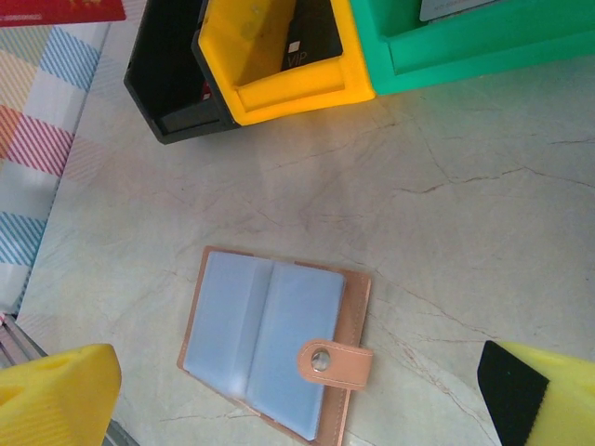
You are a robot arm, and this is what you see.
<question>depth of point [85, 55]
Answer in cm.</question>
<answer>70.2 centimeters</answer>
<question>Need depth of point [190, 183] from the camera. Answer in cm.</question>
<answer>36.9 centimeters</answer>
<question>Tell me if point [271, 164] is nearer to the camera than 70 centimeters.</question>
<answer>Yes</answer>
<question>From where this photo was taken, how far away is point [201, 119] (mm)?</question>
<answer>319 millimeters</answer>
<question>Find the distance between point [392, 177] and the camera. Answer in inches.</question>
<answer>8.9 inches</answer>
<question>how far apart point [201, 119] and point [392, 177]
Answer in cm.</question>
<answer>18.1 centimeters</answer>
